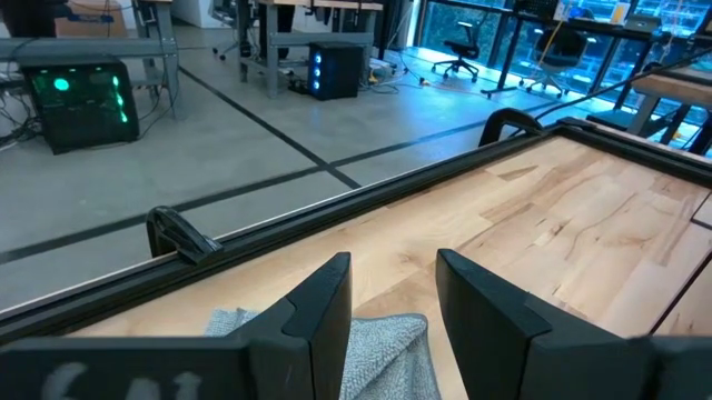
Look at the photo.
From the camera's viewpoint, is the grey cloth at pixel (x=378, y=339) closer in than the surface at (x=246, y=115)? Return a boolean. True
